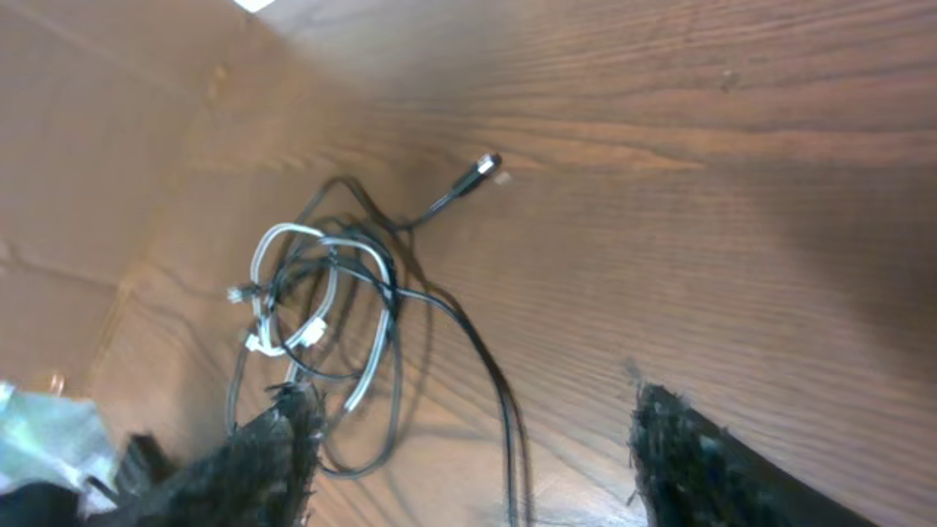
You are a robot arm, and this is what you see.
what's the forward distance to the small plug at (x=483, y=169) from the fingertips along the approach axis
Reply in plain English.

Approximately 28.2 cm.

What lateral offset do the fingertips have to make up to be aligned with the small plug at (x=483, y=169)? Reply in plain English.

Close to 1.3 cm right.

